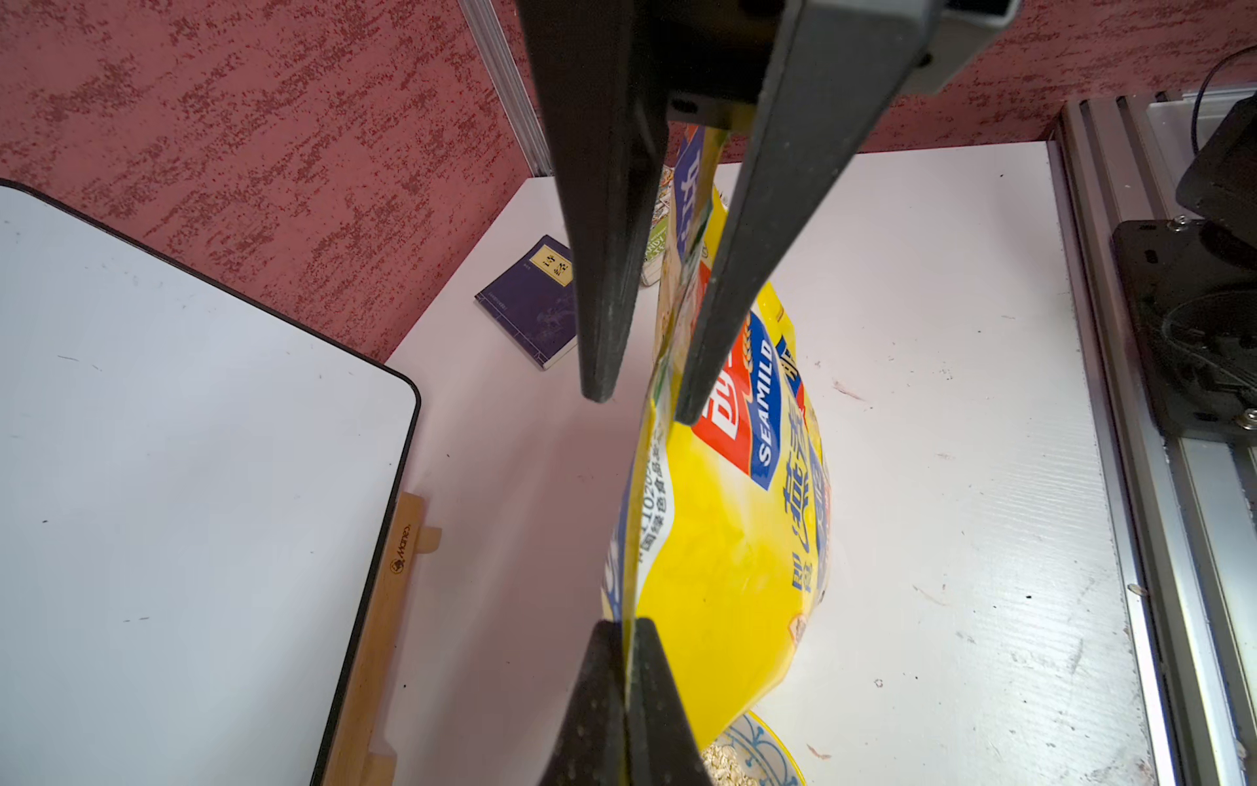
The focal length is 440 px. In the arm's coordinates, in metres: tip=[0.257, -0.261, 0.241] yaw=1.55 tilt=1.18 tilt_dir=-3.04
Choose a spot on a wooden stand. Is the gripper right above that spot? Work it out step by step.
Wooden stand: pixel (387, 614)
Where the gripper would land: (726, 722)
Gap right in the image ≈ -0.232 m
Gap up in the image ≈ 0.063 m
Image right, in the arm's axes = (cos(yaw), sin(yaw)) = (cos(1.55), sin(1.55)) = (0.021, 1.000)
Image up, in the arm's axes = (-sin(yaw), cos(yaw)) = (-1.000, 0.021)
Move = gap right × image right + gap up × image up = -0.232 × (0.021, 1.000) + 0.063 × (-1.000, 0.021) = (-0.068, -0.231) m
Goal = tip + move = (0.257, -0.261) + (-0.068, -0.231) = (0.189, -0.492) m
Distance to move = √((-0.068)² + (-0.231)²) = 0.241 m
Lined up (within 0.02 m)? 0.241 ≥ 0.02, so no
